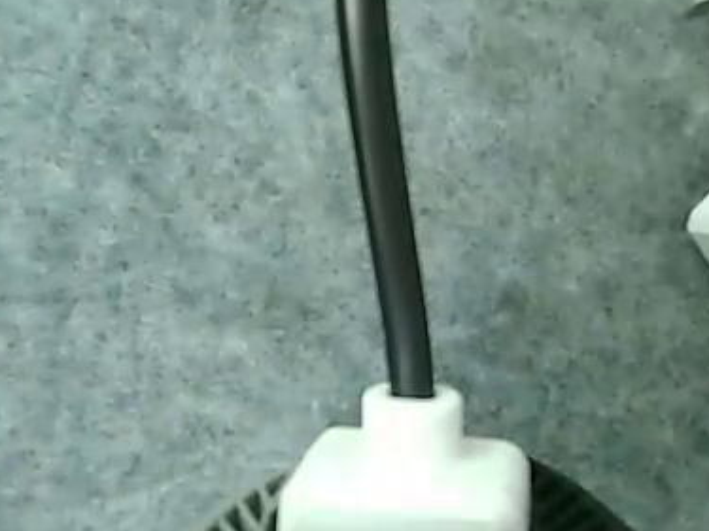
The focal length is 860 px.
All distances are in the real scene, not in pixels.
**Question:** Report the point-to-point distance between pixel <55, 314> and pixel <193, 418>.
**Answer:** roughly 2.4 cm

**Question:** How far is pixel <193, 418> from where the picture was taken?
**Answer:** The depth is 12.3 cm.

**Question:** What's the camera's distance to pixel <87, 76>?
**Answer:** It's 12.1 cm away.

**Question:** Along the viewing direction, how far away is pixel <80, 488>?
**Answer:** The depth is 12.4 cm.

